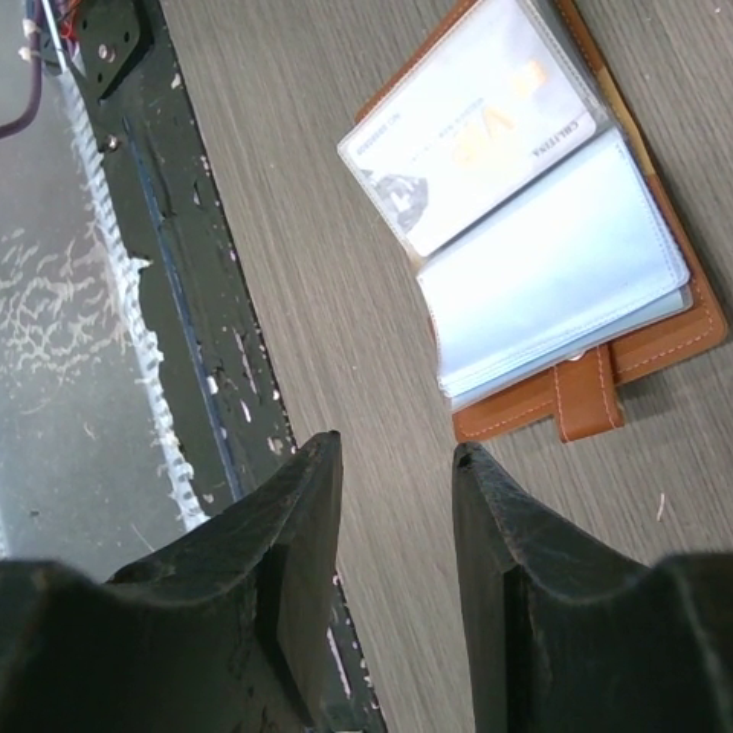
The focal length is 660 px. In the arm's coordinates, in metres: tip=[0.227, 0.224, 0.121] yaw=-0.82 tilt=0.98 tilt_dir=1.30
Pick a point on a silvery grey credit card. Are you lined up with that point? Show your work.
Silvery grey credit card: at (494, 107)
Where the gripper would land if it went straight down: (568, 409)
Offset right in the picture: about -0.027 m
Offset up in the picture: about 0.102 m
Picture right, in the arm's axes = (cos(yaw), sin(yaw)) = (cos(-0.82), sin(-0.82)) = (0.682, -0.731)
Picture up, in the arm's axes = (-sin(yaw), cos(yaw)) = (0.731, 0.682)
Move = offset right * picture right + offset up * picture up = -0.027 * (0.682, -0.731) + 0.102 * (0.731, 0.682) = (0.056, 0.089) m
New position = tip + move = (0.227, 0.224) + (0.056, 0.089) = (0.283, 0.313) m
Length of the move = sqrt(0.056^2 + 0.089^2) = 0.105 m
Lined up (within 0.02 m)? 0.105 >= 0.02, so no
